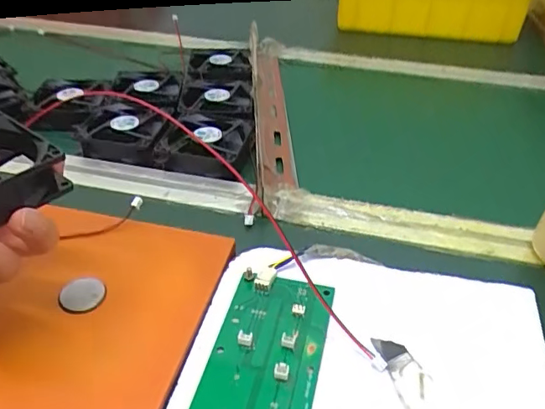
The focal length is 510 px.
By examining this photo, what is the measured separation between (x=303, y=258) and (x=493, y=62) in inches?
23.16

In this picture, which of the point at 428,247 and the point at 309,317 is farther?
the point at 428,247

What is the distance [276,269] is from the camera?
0.359m

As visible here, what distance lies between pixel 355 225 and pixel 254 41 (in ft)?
1.035

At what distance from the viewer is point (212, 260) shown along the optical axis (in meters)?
0.356

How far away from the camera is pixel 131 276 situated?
1.138 feet

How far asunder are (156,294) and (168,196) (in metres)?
0.140

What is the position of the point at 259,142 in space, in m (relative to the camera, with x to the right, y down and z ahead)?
(-0.012, -0.059, 0.486)

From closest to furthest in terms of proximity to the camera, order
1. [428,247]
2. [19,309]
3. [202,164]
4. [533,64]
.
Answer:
[19,309], [428,247], [202,164], [533,64]

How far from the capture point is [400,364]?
30.0 centimetres

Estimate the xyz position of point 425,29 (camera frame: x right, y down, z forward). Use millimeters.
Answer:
(240, -275, 800)

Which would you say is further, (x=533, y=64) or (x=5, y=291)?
(x=533, y=64)

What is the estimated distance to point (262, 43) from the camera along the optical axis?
675mm

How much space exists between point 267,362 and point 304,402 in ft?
0.104

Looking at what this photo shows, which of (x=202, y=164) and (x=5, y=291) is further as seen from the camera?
(x=202, y=164)

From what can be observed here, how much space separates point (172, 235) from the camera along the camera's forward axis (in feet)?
1.248

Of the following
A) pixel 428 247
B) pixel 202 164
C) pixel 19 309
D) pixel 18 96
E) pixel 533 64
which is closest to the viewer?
pixel 19 309

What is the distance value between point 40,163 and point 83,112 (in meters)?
0.288

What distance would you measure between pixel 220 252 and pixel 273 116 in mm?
232

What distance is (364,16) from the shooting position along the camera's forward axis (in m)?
0.747

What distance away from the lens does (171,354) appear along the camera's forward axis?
0.961 feet

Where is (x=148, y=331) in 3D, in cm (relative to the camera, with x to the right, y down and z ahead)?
(-7.5, 7.7, 31.0)

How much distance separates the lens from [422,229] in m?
0.425
